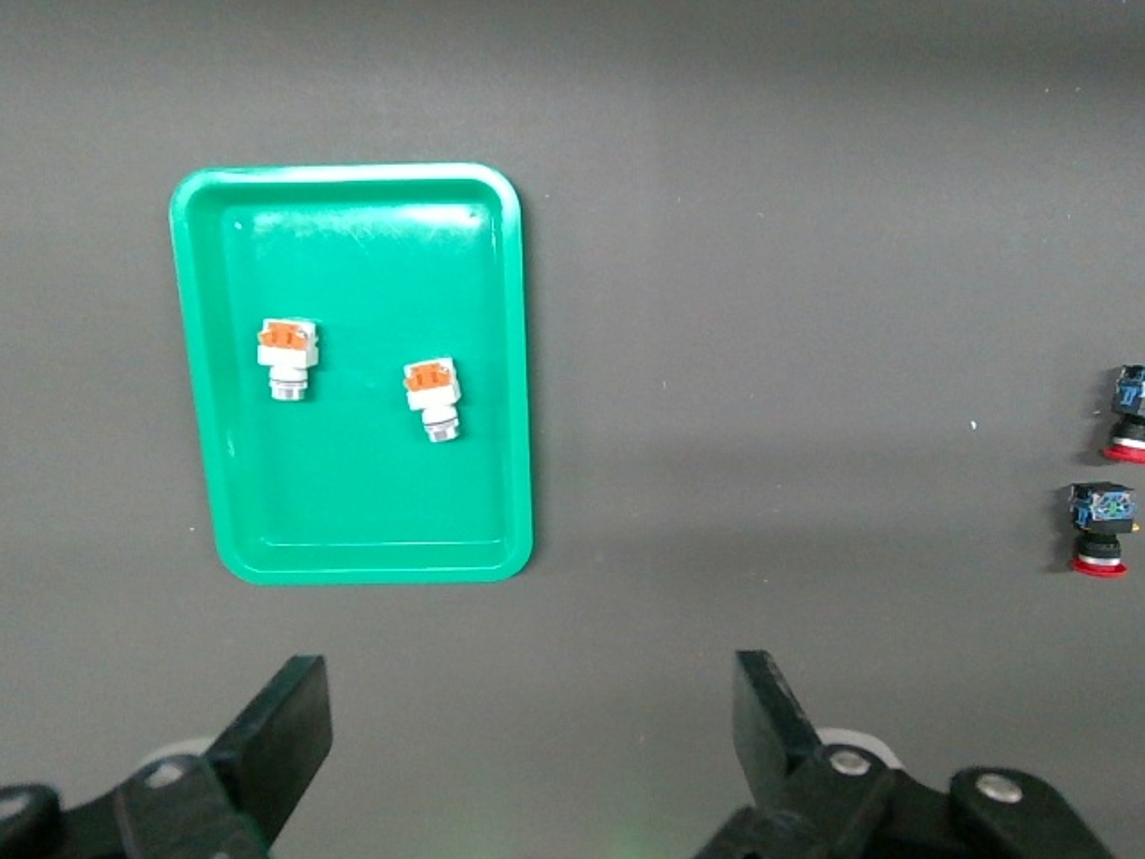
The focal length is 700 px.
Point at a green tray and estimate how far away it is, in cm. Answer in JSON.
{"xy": [331, 491], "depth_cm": 59.2}
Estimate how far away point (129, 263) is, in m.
0.551
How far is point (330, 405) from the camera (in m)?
0.576
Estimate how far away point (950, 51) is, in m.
0.514
